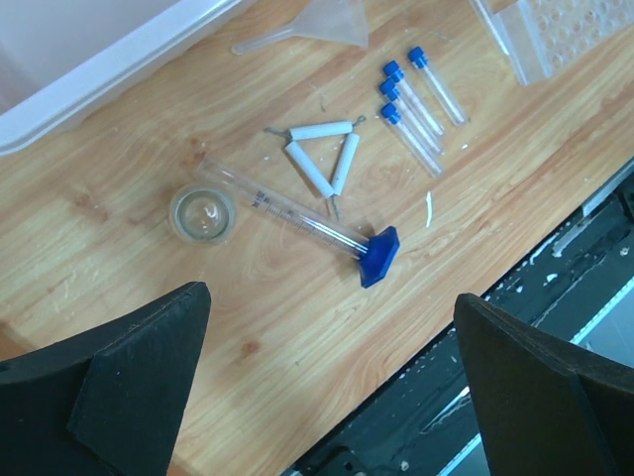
closer: point (178,421) or point (34,191) = point (178,421)
point (215,373) distance to camera (meters) = 0.36
closest between point (435,212) and point (551,385) = point (551,385)
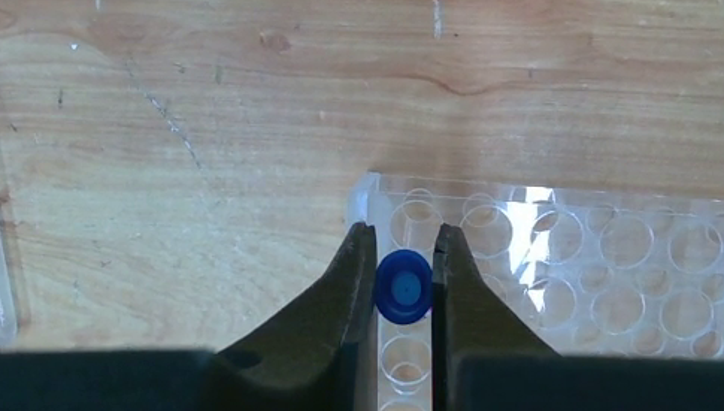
closer: point (126,319) or point (502,35) = point (502,35)
point (596,102) distance to camera (meters) = 0.19
